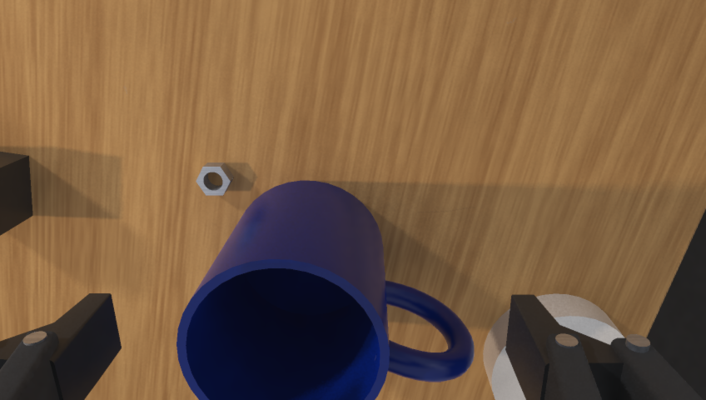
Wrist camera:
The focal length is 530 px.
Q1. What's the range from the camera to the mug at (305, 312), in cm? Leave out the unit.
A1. 24.8

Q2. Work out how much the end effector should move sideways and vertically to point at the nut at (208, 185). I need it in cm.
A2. left: 5.3 / up: 0.5

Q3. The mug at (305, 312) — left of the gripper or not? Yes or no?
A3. Yes

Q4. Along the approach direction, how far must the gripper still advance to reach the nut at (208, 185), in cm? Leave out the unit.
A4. 9.5

